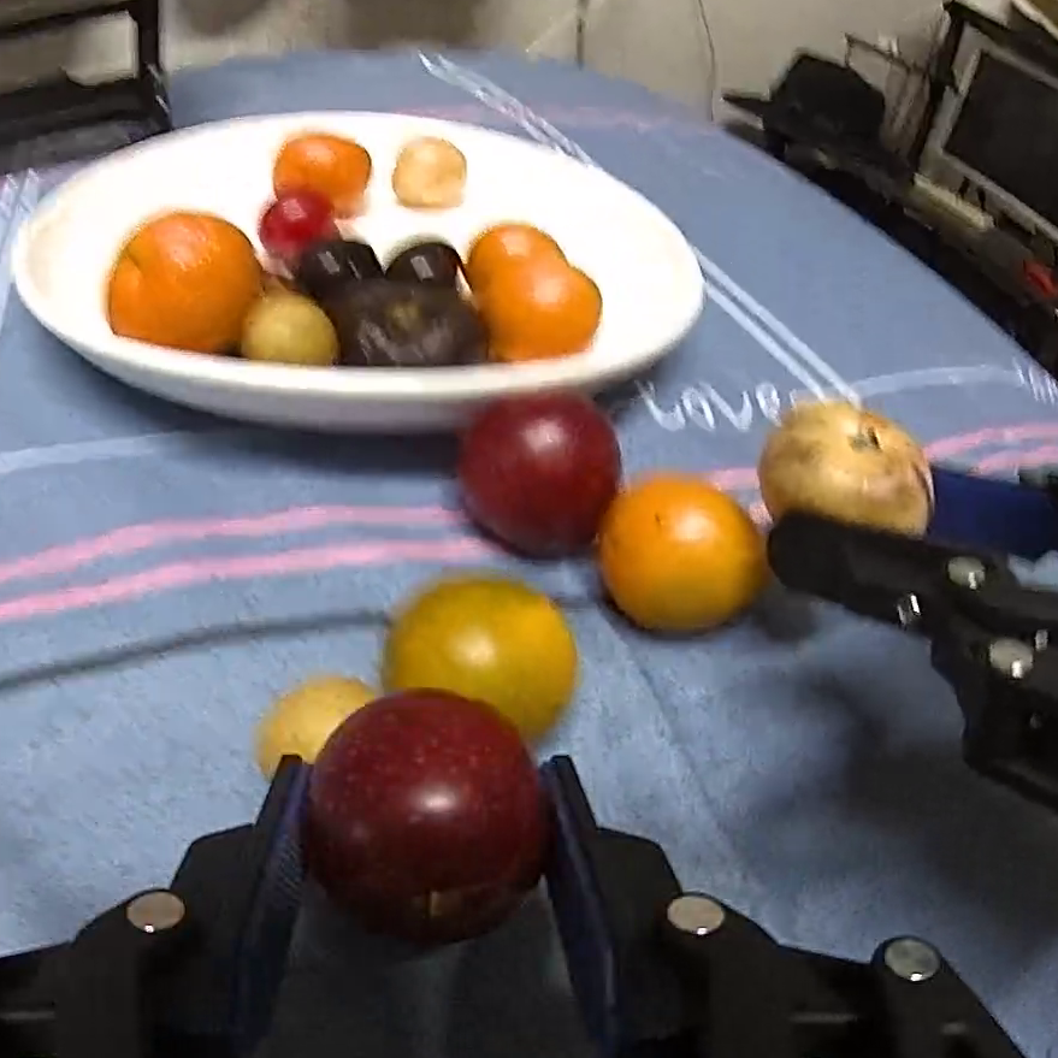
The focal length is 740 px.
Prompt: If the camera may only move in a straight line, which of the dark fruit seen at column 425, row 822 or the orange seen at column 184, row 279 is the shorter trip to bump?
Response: The dark fruit

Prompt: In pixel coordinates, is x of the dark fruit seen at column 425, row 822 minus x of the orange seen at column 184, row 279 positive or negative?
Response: Positive

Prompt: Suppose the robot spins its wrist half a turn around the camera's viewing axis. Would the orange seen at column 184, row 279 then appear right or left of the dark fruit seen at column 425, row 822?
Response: Right

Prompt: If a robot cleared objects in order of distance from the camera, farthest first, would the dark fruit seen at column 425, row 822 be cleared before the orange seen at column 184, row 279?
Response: No

